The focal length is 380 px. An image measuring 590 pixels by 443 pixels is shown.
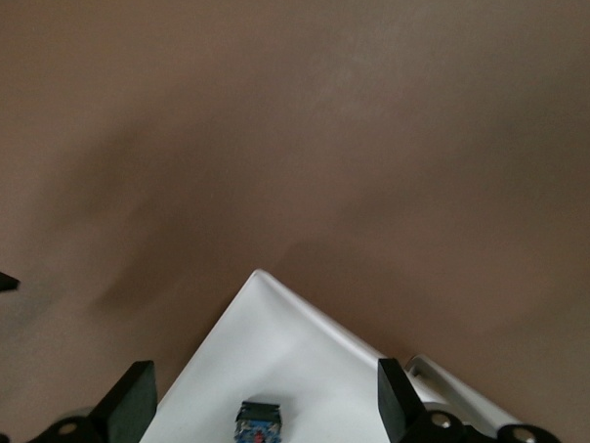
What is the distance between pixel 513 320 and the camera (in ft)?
1.32

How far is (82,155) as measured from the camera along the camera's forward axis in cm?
36.3

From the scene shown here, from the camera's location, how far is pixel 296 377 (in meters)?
0.38

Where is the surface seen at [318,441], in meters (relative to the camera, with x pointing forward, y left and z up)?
(0.385, -0.025, -0.227)

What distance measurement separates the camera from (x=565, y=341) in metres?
0.41

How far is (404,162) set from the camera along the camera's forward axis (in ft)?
1.27

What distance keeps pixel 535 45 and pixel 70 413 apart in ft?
1.99

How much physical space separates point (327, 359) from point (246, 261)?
127 mm

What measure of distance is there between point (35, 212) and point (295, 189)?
0.26m

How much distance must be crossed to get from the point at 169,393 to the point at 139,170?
0.21 meters

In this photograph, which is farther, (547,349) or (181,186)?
(547,349)

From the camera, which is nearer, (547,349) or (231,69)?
(231,69)

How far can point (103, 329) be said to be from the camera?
372mm

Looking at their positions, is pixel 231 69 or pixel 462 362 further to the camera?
pixel 462 362

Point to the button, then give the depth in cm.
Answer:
(259,429), 34.8 cm

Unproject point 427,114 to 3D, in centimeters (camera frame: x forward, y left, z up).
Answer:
(38.5, -13.4, 10.8)

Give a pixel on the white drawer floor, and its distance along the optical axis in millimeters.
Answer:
(299, 352), 371 millimeters

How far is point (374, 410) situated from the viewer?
38.1cm

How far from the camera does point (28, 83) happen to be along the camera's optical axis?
0.36 metres
